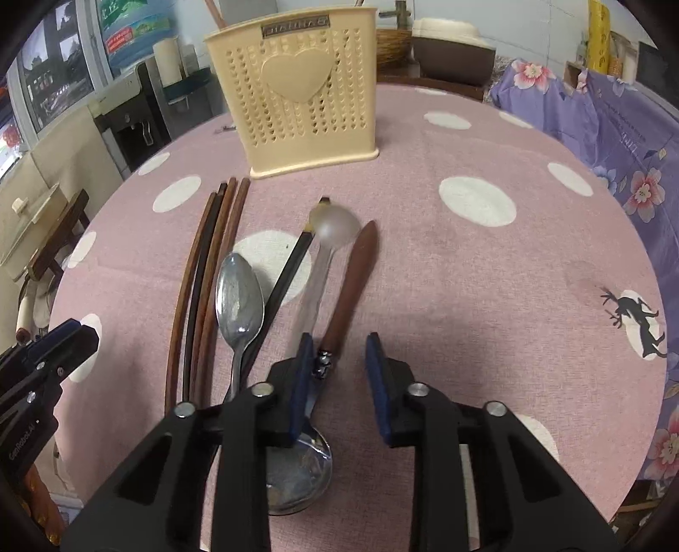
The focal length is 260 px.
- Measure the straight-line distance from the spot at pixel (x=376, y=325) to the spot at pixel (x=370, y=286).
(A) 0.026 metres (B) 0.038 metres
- (A)
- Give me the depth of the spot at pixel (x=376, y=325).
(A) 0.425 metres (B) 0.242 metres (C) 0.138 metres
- (C)
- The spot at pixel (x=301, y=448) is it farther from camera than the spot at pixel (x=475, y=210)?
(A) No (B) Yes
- (A)
